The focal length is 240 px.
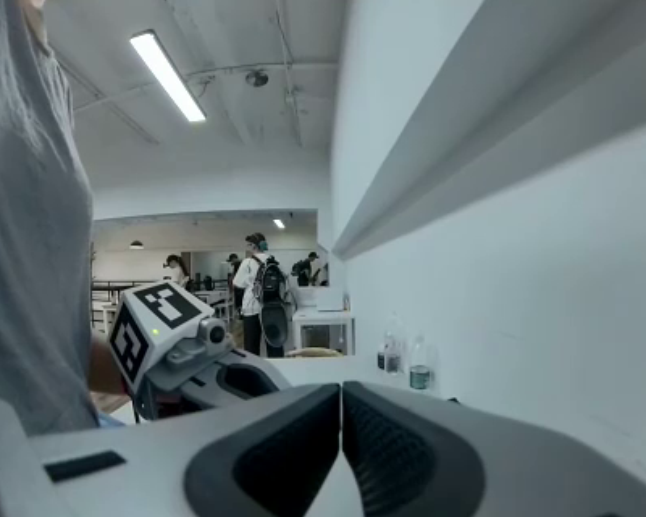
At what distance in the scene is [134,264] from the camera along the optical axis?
4.251 meters

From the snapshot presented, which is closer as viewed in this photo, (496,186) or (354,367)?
(496,186)

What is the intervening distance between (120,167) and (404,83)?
4.307 meters

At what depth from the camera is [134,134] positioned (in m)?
3.051

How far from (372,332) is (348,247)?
99.0 cm

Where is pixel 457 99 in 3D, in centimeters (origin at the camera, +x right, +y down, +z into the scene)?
(21.9, -26.4, 32.8)

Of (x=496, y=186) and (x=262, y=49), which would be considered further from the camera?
(x=262, y=49)

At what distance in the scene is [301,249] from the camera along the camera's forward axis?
469.3 cm

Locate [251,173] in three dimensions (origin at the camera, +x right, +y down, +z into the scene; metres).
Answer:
(-0.938, -1.100, 3.034)

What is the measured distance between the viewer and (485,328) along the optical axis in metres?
0.416

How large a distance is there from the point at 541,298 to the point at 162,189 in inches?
152.66

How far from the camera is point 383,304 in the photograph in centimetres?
117.9

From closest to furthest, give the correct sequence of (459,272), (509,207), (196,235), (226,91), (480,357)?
(509,207)
(480,357)
(459,272)
(226,91)
(196,235)

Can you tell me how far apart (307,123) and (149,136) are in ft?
7.594

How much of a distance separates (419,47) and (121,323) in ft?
1.793

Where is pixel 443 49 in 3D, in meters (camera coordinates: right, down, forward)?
(0.159, -0.284, 0.248)

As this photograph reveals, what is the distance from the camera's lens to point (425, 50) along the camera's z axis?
30.0 cm

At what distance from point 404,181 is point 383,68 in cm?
33.1

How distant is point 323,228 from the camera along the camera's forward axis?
117.63 inches

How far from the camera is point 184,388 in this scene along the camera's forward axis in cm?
16.3

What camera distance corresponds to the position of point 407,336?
2.746 feet

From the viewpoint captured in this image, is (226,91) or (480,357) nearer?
(480,357)

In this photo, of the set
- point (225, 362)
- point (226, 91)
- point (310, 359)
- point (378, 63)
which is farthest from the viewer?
point (226, 91)
